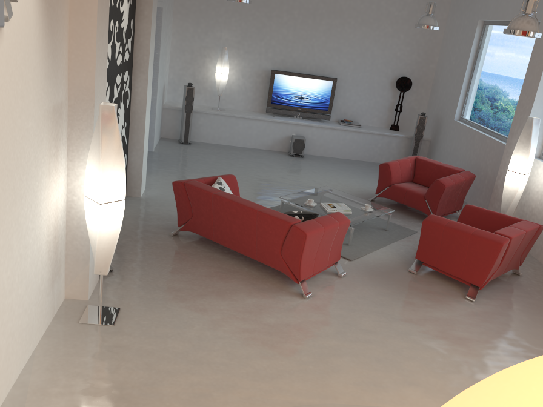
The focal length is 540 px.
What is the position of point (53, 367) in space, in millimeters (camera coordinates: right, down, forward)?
(-1547, 1160, 3794)

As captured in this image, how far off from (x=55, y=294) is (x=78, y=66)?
6.00ft

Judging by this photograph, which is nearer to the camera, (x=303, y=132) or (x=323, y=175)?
(x=323, y=175)

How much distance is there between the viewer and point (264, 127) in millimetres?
10852

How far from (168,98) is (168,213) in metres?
4.88

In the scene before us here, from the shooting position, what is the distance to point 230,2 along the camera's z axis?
10588 mm

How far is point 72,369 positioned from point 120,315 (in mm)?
784

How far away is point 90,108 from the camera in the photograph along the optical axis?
4.14m

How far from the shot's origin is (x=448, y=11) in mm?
10924

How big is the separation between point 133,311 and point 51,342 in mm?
745

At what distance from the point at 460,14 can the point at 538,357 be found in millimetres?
10025

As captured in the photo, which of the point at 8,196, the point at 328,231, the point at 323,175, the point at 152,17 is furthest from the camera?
the point at 323,175

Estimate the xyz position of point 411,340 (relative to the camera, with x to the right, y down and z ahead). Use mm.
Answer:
(1246, 1219, 4795)

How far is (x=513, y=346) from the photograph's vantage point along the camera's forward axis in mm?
4950

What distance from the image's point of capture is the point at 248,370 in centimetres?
407

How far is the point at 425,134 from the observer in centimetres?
1146

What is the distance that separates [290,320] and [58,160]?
7.83 ft

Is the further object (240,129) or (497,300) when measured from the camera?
(240,129)

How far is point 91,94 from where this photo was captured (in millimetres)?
4103

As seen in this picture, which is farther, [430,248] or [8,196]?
[430,248]

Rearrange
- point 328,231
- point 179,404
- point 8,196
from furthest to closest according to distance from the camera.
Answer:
point 328,231
point 179,404
point 8,196

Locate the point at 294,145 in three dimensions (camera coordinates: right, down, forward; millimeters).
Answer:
(463, -1148, 10662)

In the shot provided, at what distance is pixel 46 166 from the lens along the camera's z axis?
12.4ft
